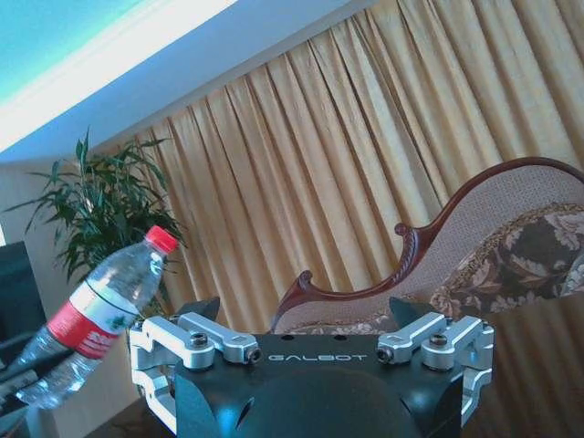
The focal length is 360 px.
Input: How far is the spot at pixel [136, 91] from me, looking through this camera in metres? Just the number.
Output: 2.21
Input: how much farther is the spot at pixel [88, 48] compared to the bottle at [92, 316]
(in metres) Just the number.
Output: 1.64
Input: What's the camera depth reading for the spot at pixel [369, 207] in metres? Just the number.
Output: 2.30
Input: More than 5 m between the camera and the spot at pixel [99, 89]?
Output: no
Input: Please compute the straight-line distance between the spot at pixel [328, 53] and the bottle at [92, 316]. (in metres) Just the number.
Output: 2.39
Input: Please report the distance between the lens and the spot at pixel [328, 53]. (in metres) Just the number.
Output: 2.36
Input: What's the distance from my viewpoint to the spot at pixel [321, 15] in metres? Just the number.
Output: 2.12
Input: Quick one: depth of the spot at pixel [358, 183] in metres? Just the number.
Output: 2.32
